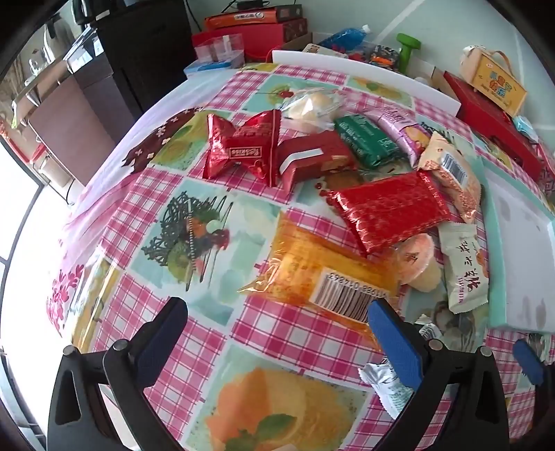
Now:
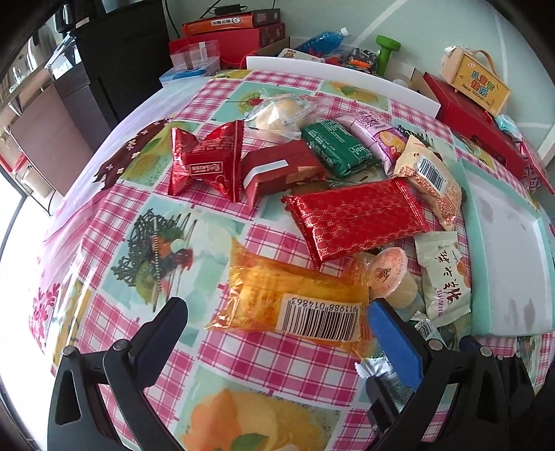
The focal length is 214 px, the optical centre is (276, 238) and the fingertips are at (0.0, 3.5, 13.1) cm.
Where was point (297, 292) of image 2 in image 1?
[335, 268]
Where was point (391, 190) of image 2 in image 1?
[417, 183]
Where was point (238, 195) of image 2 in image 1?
[274, 180]
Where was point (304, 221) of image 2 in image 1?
[347, 215]
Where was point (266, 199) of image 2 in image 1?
[301, 185]
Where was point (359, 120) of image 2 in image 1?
[386, 115]
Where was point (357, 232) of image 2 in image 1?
[394, 224]
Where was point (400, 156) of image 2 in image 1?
[424, 150]
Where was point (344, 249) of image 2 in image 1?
[386, 241]
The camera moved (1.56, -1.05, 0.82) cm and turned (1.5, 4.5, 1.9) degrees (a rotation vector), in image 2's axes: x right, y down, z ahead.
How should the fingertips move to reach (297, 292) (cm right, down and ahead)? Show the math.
Match in image 1: (335, 268)
Lens distortion: too large to triangulate
Estimated depth ~ 11.8 cm
Right of the camera = (x - centre x) * depth / focal length = (297 - 276) * 11.8 / 214 = 1.2 cm
Down from the camera = (y - centre y) * depth / focal length = (292 - 238) * 11.8 / 214 = 3.0 cm
From the fingertips = (right, down, depth) - fingertips = (1.2, 3.0, 11.8) - (0.0, 3.5, 13.1) = (1.2, -0.5, -1.3) cm
Is that point where the fingertips would close? yes
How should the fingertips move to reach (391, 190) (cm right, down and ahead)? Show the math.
Match in image 1: (417, 183)
Lens distortion: too large to triangulate
Estimated depth ~ 16.7 cm
Right of the camera ~ 10.2 cm
Down from the camera ~ -4.2 cm
From the fingertips = (right, down, depth) - fingertips = (10.2, -4.2, 16.7) - (0.0, 3.5, 13.1) = (10.2, -7.7, 3.6) cm
Is that point where the fingertips would close? no
